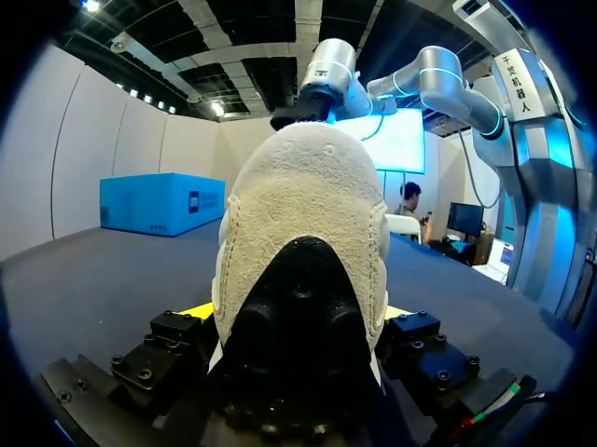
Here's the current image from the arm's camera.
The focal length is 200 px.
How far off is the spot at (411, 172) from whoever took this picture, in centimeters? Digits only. 150.7
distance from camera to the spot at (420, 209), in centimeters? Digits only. 201.4
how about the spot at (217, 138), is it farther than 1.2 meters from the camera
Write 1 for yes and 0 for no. 1
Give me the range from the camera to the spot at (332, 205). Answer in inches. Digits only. 3.0
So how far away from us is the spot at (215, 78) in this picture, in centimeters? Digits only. 366.1
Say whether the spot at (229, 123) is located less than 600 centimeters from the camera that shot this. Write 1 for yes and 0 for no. 1
